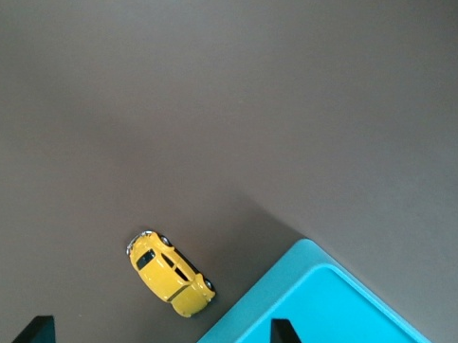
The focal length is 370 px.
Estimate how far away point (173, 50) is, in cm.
37.2
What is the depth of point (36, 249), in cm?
43.8
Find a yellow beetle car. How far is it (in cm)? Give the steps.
Pixel: (172, 277)
Endpoints: (133, 239), (203, 308)
Apparent size = sqrt((203 - 133)^2 + (308 - 239)^2) = 98 px
True size: about 10.8 cm
Depth = focal length * true size / apparent size = 370 * 10.8 / 98 = 40.8 cm
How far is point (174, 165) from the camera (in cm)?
39.6
